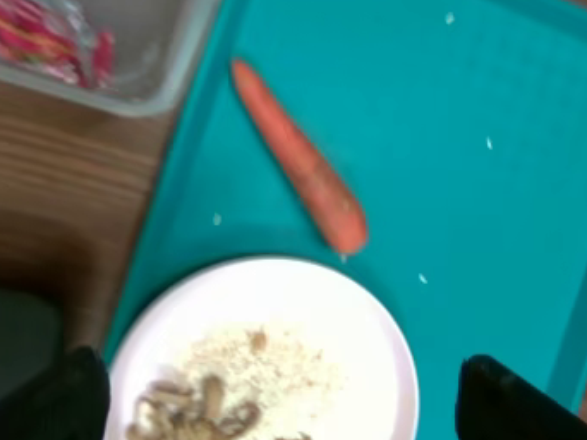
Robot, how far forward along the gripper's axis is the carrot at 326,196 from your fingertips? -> Around 21.4 cm.
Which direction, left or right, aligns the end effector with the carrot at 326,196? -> Right.
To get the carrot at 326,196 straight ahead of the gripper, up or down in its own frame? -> Down.
